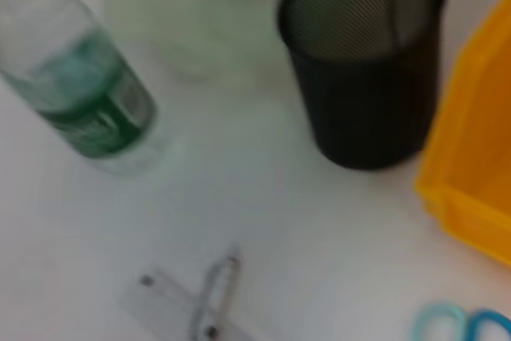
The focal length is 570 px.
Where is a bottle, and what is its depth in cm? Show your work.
Location: (74, 82)
Edges: (19, 94), (96, 20)
Span in the image = sqrt((96 - 19)^2 + (94 - 20)^2) = 107 px
Physical span: about 5.8 cm
Distance = focal length * physical span / span in the image = 570 * 5.8 / 107 = 30.9 cm
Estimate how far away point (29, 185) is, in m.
0.403
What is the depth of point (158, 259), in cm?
35.1
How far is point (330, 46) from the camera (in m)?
0.337
